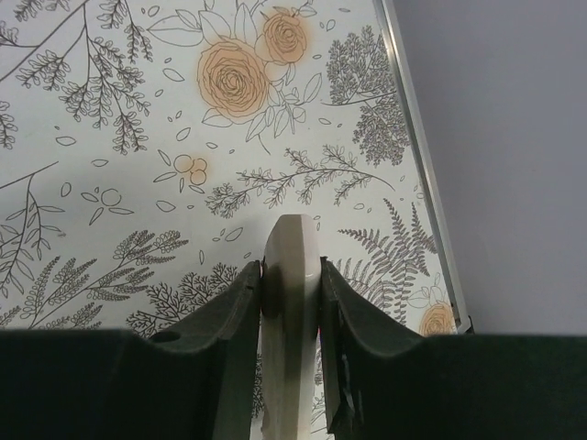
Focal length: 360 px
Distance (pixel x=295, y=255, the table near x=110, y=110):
4.3 inches
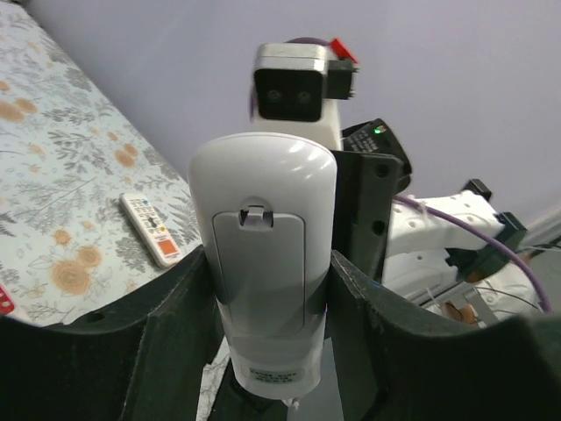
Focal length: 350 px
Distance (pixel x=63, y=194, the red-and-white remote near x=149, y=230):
4.8 inches
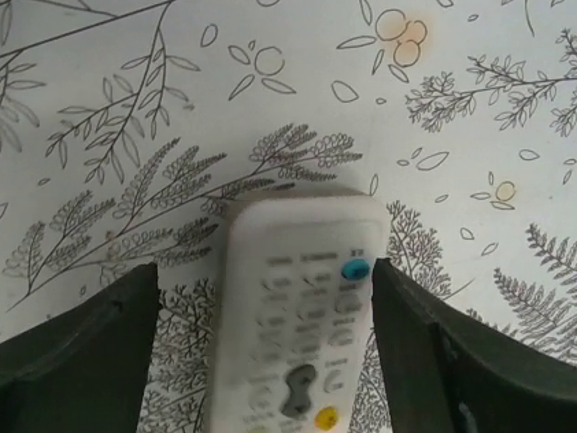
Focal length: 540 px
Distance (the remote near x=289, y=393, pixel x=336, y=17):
4.3 inches
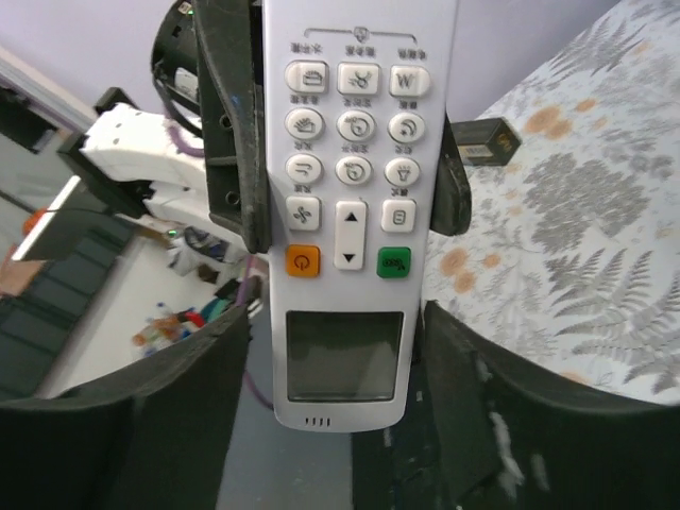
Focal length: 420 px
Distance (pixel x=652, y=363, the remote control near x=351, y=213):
11.7 inches
